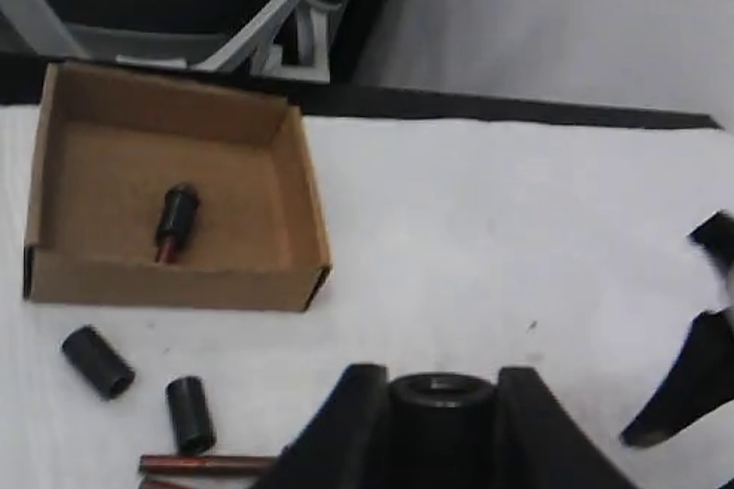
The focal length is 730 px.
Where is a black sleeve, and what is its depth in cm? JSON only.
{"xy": [437, 467], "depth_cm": 10.6}
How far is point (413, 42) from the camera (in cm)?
155.2
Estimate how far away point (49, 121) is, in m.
0.41
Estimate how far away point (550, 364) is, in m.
0.49
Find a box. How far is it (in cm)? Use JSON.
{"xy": [299, 202], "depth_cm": 46.9}
